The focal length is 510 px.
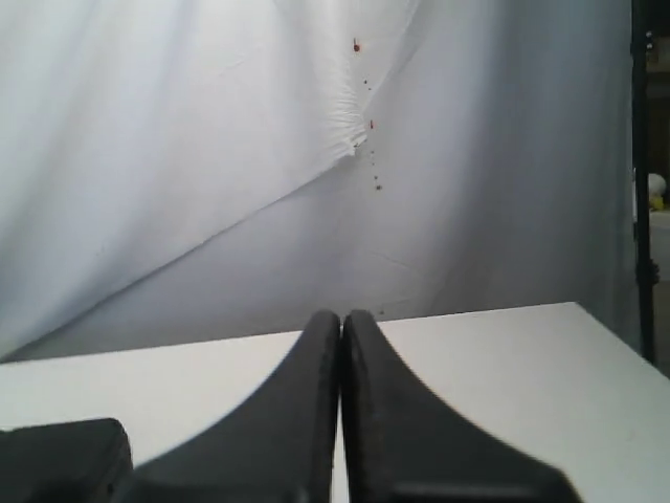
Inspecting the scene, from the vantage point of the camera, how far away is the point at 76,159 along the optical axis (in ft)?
3.061

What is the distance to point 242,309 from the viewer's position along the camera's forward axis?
1.027 meters

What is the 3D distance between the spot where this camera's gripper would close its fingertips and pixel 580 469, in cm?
39.4

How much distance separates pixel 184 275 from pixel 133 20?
0.460 meters

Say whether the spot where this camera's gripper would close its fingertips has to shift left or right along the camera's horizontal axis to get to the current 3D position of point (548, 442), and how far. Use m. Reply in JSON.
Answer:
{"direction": "right", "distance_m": 0.186}

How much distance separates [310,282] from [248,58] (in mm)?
432

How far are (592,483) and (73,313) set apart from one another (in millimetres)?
930

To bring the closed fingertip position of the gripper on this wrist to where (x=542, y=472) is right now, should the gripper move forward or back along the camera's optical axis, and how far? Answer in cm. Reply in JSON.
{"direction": "back", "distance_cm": 6.3}

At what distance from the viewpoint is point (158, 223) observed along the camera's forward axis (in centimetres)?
97.0

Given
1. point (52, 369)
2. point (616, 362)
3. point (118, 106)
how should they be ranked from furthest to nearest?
point (118, 106) > point (52, 369) > point (616, 362)

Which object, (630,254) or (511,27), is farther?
(630,254)

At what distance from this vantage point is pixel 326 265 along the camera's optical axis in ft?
3.324

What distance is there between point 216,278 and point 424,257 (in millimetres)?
410

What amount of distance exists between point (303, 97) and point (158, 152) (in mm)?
279

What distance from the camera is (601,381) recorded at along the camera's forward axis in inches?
21.10

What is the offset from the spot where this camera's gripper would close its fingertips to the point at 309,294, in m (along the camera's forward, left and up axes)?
(0.906, 0.051, -0.094)

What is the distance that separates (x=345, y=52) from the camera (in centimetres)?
91.3

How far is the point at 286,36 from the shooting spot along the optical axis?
0.896 metres

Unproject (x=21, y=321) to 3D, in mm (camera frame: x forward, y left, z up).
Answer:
(1011, 606, -175)

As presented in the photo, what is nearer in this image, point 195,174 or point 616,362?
point 616,362

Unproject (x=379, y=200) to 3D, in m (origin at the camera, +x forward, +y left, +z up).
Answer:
(0.986, -0.087, 0.058)

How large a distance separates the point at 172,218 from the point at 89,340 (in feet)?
1.003

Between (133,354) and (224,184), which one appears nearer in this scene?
(133,354)

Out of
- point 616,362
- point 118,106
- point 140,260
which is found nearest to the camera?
point 616,362

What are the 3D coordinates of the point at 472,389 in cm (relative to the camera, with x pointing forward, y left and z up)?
(54.6, -14.6, -16.7)

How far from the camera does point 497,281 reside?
103.2cm

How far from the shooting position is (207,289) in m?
1.013
